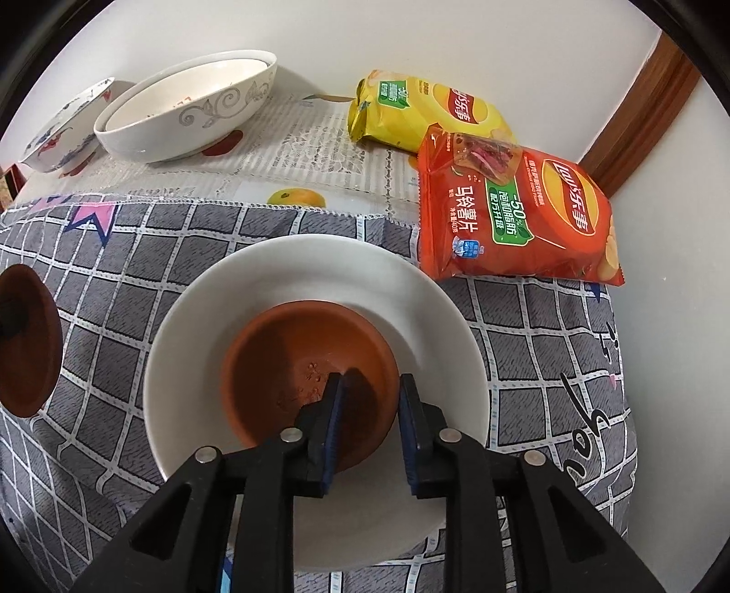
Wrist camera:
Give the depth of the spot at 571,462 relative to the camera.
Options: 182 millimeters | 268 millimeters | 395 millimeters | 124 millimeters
124 millimeters
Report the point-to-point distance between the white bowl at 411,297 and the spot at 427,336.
17 millimeters
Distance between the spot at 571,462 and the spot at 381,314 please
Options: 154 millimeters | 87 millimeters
154 millimeters
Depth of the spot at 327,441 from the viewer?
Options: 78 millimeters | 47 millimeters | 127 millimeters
78 millimeters
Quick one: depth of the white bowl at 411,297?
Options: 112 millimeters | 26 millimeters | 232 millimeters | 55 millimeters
112 millimeters
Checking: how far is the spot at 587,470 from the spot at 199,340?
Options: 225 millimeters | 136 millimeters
225 millimeters
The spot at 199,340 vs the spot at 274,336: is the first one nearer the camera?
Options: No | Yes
Yes
